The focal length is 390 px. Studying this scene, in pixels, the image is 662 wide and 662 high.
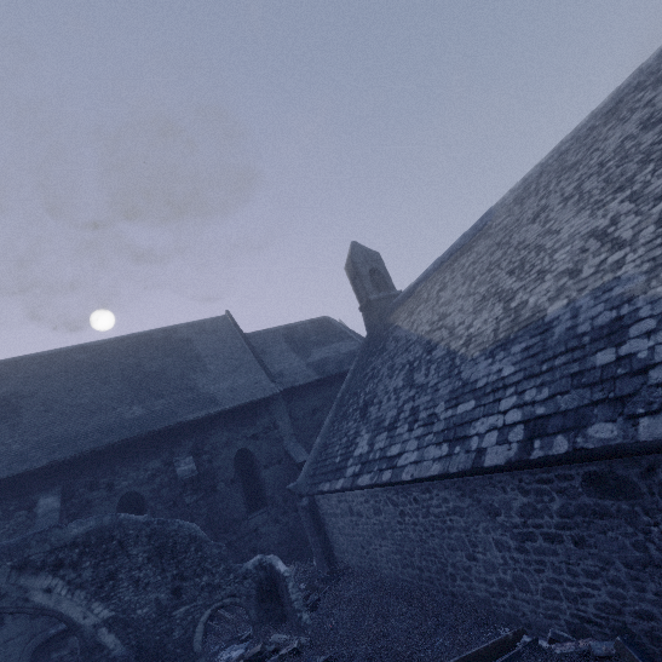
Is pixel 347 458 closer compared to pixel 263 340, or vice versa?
pixel 347 458

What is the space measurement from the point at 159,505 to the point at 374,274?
13739 millimetres

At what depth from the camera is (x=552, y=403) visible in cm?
547

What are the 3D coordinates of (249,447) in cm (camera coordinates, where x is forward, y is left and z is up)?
(1693, 346, -500)

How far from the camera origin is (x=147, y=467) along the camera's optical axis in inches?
605

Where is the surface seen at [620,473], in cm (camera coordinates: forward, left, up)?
(444, -340, -168)

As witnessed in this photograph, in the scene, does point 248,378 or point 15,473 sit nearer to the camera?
point 15,473

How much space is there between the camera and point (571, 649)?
5.24 meters

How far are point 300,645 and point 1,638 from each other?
33.9 ft

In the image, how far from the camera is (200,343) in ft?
68.7

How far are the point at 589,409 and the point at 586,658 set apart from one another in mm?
3283

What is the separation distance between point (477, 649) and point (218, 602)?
24.5 ft

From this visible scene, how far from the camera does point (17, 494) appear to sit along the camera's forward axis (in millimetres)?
13814

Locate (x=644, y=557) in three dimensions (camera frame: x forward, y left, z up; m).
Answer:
(4.41, -3.65, -2.63)

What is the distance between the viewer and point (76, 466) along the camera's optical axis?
14665mm

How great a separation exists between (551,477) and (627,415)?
58.8 inches

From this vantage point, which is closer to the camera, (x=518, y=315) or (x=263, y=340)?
(x=518, y=315)

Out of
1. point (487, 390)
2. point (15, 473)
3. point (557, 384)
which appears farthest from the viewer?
point (15, 473)

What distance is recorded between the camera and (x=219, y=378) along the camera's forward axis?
18.7 metres

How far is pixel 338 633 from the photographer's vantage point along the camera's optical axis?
9.07 m

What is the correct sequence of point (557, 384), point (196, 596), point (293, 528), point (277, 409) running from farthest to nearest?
point (277, 409) > point (293, 528) > point (196, 596) > point (557, 384)

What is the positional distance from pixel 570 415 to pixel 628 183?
4.50 m

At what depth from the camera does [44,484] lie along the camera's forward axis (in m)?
14.2
